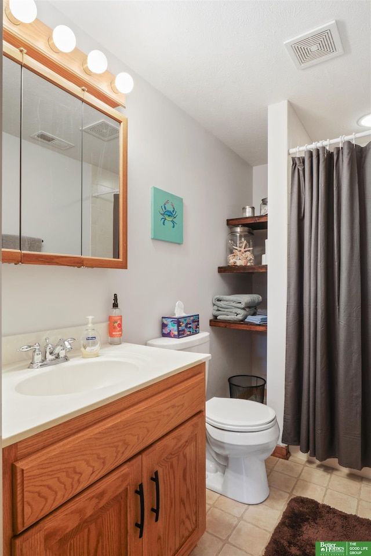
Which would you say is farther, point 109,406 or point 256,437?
point 256,437

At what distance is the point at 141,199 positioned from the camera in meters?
1.89

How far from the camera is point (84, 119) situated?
1.48 m

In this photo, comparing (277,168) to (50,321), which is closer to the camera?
(50,321)

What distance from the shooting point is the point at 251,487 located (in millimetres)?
1721

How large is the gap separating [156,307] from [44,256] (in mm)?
850

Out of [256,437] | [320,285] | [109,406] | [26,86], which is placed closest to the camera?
[109,406]

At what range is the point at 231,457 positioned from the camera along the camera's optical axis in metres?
1.75

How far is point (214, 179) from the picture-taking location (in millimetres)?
2641

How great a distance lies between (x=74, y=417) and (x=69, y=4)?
1637 millimetres

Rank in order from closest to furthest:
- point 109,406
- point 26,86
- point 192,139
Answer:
point 109,406 → point 26,86 → point 192,139

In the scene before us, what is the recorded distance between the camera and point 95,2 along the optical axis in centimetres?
141

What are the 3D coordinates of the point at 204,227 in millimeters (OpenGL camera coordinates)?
(142, 382, -2510)

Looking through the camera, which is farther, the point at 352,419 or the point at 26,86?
the point at 352,419

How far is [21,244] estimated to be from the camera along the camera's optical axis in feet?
4.04

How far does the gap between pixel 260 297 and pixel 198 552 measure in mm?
1727

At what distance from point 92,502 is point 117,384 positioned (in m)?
0.30

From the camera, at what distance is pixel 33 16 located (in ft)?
3.99

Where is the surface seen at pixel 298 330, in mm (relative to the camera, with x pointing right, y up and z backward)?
(698, -323, -2053)

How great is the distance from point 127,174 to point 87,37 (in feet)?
2.11

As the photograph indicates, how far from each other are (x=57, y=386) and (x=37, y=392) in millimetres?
79

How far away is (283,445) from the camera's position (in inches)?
85.4

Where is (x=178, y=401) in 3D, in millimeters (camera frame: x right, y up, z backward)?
(-26, -447, -1205)
